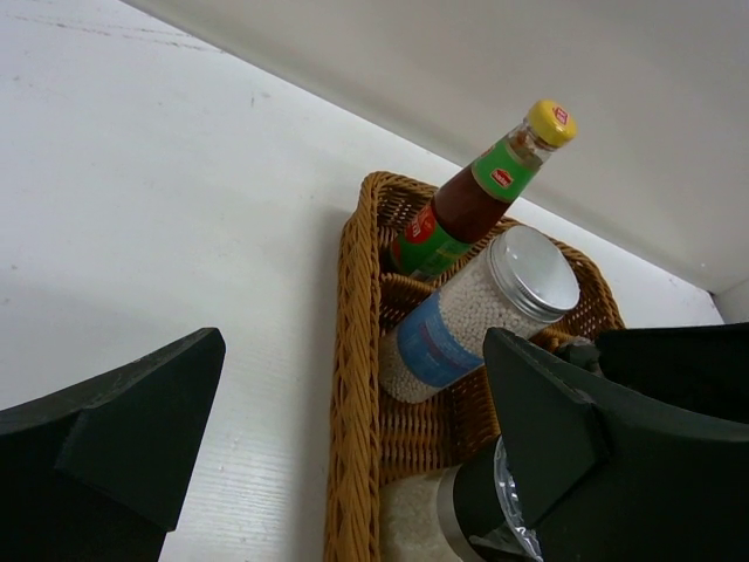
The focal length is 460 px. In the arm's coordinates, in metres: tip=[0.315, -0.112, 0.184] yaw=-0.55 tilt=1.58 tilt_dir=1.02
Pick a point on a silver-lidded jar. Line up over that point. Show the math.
Silver-lidded jar: at (481, 316)
Where the gripper would land: (218, 481)
Gap right in the image ≈ 0.104 m
Gap up in the image ≈ 0.072 m
Image right, in the arm's axes = (cos(yaw), sin(yaw)) = (cos(-0.55), sin(-0.55)) = (0.853, -0.523)
Image up, in the arm's axes = (-sin(yaw), cos(yaw)) = (0.523, 0.853)
Move = gap right * image right + gap up * image up = 0.104 * (0.853, -0.523) + 0.072 * (0.523, 0.853) = (0.126, 0.007) m
Goal = tip + move = (0.315, -0.112) + (0.126, 0.007) = (0.441, -0.105) m
Length of the move = sqrt(0.126^2 + 0.007^2) = 0.126 m
Already lined up (within 0.02 m)? 0.126 >= 0.02, so no
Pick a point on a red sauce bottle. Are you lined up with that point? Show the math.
Red sauce bottle: at (468, 199)
Where the gripper would land: (218, 481)
Gap right in the image ≈ 0.112 m
Gap up in the image ≈ 0.178 m
Image right, in the arm's axes = (cos(yaw), sin(yaw)) = (cos(-0.55), sin(-0.55)) = (0.853, -0.523)
Image up, in the arm's axes = (-sin(yaw), cos(yaw)) = (0.523, 0.853)
Move = gap right * image right + gap up * image up = 0.112 * (0.853, -0.523) + 0.178 * (0.523, 0.853) = (0.189, 0.093) m
Goal = tip + move = (0.315, -0.112) + (0.189, 0.093) = (0.504, -0.019) m
Length of the move = sqrt(0.189^2 + 0.093^2) = 0.211 m
Lined up (within 0.02 m)? 0.211 >= 0.02, so no
